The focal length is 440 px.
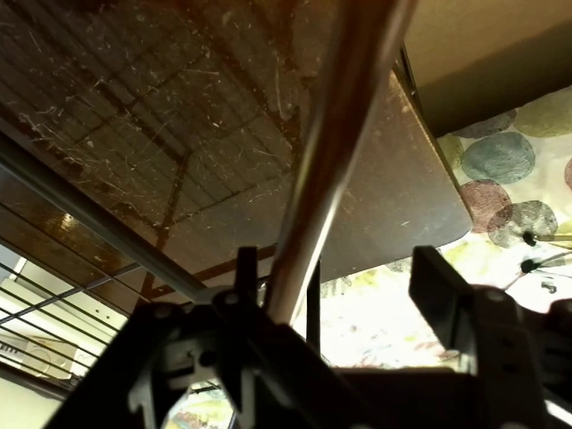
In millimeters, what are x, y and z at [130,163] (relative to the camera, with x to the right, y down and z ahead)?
(-150, -49, 413)

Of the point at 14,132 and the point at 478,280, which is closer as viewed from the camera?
the point at 14,132

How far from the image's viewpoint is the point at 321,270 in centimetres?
52.6

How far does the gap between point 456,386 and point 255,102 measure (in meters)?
0.297

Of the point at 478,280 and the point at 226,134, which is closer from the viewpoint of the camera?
the point at 226,134

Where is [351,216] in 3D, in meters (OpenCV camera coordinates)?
(0.067, 0.002, 0.457)

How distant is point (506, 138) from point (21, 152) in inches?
43.34

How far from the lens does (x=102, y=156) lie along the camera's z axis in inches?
16.08

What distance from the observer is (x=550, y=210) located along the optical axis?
41.61 inches

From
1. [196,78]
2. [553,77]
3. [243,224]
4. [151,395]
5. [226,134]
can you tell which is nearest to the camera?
[151,395]

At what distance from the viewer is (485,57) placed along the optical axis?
1.179 meters

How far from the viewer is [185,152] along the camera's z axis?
15.74 inches

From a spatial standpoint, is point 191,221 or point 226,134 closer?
point 226,134

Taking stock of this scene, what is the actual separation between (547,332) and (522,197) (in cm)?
106.4

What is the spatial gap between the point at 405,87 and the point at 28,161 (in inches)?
10.72

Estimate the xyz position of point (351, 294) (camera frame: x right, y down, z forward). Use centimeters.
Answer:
(19.6, 23.9, 132.6)

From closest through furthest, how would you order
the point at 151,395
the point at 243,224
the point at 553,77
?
the point at 151,395
the point at 243,224
the point at 553,77

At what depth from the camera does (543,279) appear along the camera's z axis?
1212 mm

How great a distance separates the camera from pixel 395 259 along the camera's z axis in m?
0.504

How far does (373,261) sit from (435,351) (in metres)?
1.237

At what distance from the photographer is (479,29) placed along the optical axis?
1.128 m

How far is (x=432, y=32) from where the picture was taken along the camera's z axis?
3.737 ft

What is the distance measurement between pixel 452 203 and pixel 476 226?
745 mm
